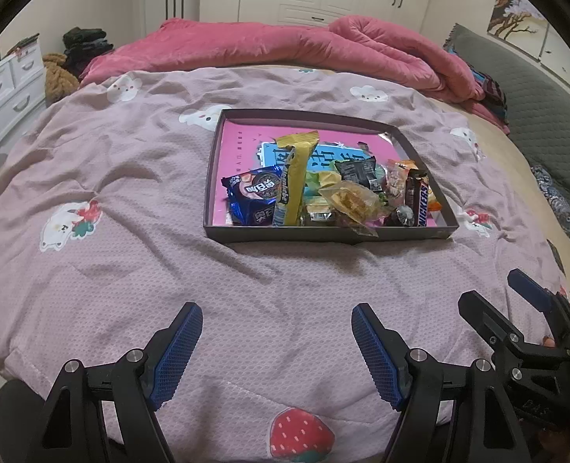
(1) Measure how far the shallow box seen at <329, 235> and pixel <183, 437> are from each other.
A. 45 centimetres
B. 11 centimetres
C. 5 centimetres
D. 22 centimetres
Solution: D
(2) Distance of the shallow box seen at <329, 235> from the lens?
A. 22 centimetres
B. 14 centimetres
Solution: A
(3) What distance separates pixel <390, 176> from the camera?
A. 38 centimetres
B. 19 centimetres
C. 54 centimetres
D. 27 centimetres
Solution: D
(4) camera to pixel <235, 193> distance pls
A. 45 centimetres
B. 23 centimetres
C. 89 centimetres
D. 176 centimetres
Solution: B
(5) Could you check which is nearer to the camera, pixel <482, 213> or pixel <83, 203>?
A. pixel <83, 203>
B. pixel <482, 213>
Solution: A
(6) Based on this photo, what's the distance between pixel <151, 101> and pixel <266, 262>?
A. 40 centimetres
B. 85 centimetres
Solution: A
